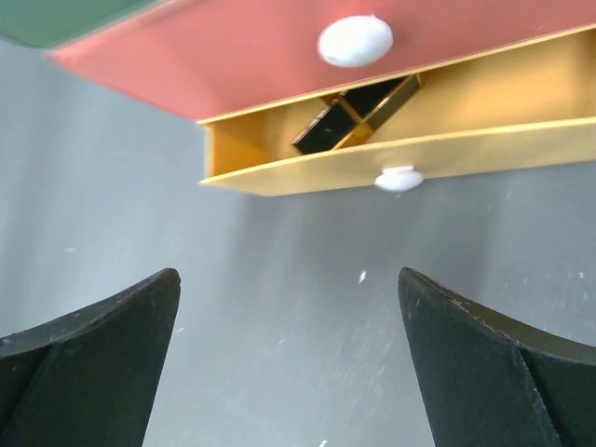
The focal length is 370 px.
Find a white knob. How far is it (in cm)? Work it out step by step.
Pixel: (357, 41)
Endpoints: (318, 41), (392, 41)
Span in the image = 392 - 318 = 74 px
Actual span ≈ 2.3 cm
Depth = focal length × actual span / span in the image = 370 × 2.3 / 74 = 11.5 cm
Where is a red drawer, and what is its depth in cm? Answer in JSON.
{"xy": [201, 60], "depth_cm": 12.9}
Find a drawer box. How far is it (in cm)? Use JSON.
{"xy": [514, 109], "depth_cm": 18.9}
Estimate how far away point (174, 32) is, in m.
0.113
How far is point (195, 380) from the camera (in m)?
0.271
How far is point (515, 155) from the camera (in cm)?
16.0
